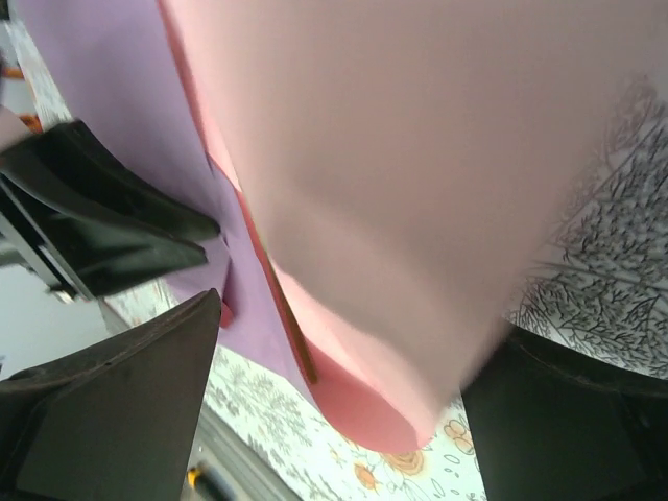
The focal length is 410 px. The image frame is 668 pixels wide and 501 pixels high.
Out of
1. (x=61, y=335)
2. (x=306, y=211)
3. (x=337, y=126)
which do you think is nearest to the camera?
(x=337, y=126)

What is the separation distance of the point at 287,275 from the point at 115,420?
16.2cm

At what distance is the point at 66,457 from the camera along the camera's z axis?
6.6 cm

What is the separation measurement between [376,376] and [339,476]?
123mm

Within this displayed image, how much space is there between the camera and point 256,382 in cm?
34.8

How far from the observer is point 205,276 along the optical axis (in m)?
0.31

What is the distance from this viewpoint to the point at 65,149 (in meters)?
0.26

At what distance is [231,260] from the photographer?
291 mm

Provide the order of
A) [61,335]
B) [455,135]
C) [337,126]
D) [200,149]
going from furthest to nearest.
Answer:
[61,335] → [200,149] → [337,126] → [455,135]

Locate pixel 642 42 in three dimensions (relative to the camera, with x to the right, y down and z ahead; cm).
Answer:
(7.3, -4.9, 9.7)

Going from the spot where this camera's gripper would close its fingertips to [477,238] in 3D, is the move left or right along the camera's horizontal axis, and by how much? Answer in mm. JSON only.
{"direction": "right", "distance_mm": 52}

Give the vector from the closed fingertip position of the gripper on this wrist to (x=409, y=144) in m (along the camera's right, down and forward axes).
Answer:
(0.029, -0.058, 0.004)

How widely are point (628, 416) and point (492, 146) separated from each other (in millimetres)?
94

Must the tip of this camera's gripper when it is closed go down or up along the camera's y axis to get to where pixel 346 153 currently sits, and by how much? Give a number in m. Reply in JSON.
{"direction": "up", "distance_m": 0.060}

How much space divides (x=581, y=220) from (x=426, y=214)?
0.177ft

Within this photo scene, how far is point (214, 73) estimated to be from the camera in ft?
0.74

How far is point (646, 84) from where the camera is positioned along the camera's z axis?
0.324 feet

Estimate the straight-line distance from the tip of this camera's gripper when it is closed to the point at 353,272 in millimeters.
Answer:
52

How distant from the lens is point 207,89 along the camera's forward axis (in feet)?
0.77

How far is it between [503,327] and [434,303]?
63mm

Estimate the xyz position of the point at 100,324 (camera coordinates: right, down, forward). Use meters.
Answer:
(-0.499, 0.159, 0.864)

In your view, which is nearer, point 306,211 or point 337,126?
point 337,126

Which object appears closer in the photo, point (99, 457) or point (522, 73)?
point (99, 457)

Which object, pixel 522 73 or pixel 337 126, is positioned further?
pixel 337 126

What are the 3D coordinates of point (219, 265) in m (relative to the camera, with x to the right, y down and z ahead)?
(-0.085, 0.012, 0.301)

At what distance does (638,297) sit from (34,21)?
39.8cm

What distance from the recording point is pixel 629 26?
3.84 inches
